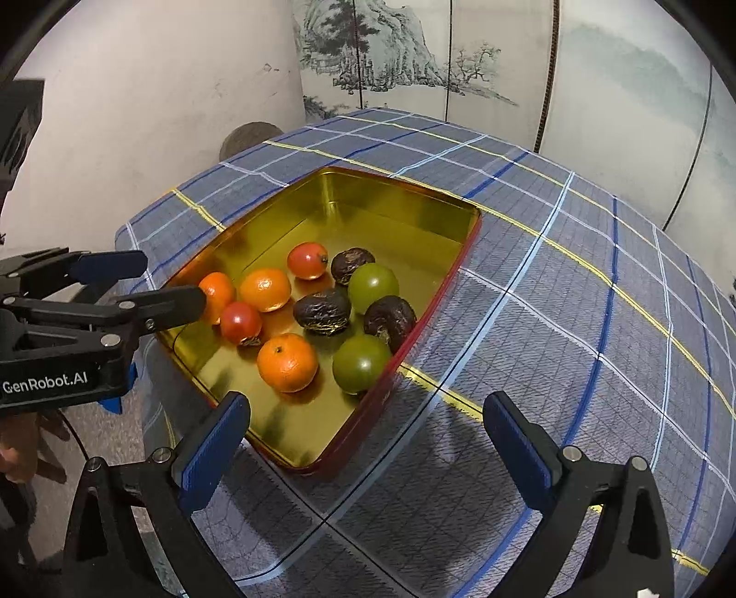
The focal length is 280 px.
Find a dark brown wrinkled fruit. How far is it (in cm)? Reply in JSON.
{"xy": [346, 262], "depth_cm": 21.6}
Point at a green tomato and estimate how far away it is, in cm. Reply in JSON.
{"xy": [371, 281], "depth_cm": 18.9}
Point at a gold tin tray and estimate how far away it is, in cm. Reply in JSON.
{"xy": [417, 231], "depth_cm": 26.8}
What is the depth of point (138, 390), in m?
0.18
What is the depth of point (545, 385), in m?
0.17
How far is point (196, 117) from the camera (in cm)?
108.0
